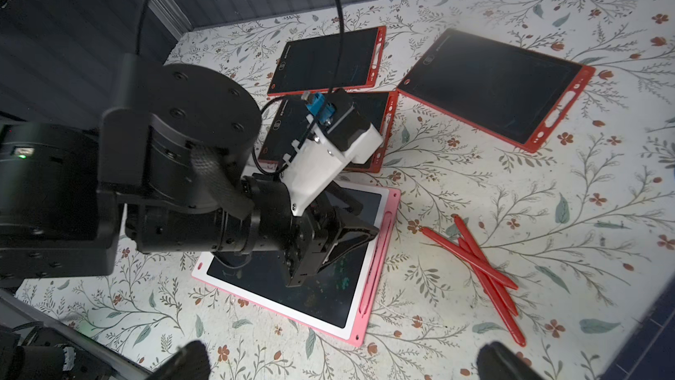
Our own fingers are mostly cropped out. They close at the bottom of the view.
What move in the gripper's own frame would carry the fingertips to the dark blue book seen at (671, 364), in centimetres? Positive means right and up and forward.
(26.1, -12.4, 8.5)
Relative to the hand, does the pink stylus seen at (370, 289) fall on the left or right?
right
Estimate the left/right move needed to align the gripper with the pink-framed writing tablet seen at (356, 311). Measure in centimetres. Use signs: + is right.
0.7
